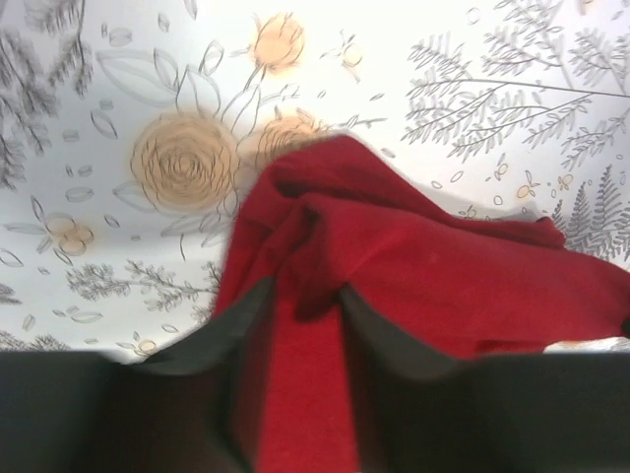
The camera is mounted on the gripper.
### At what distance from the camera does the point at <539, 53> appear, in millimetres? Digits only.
177

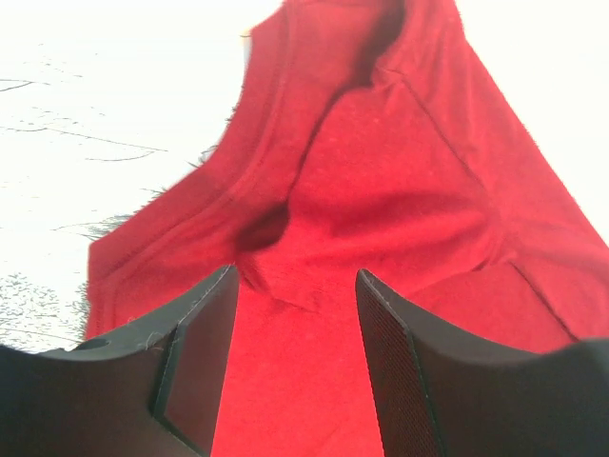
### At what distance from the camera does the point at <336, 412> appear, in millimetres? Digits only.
301

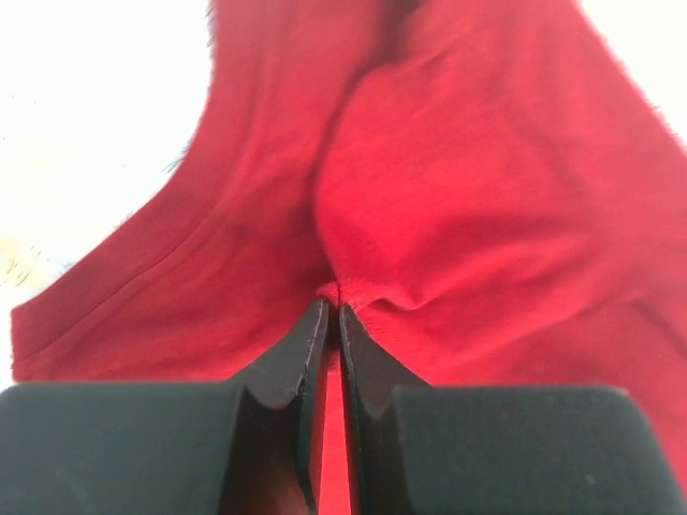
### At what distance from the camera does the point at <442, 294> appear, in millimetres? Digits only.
205

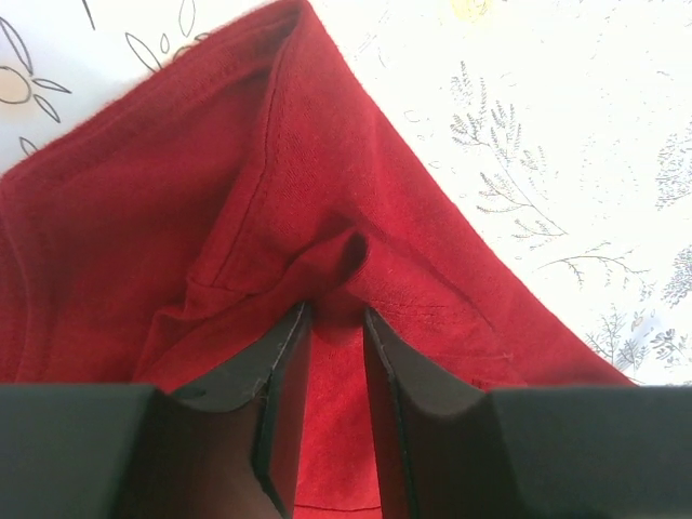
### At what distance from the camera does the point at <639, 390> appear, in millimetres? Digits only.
33

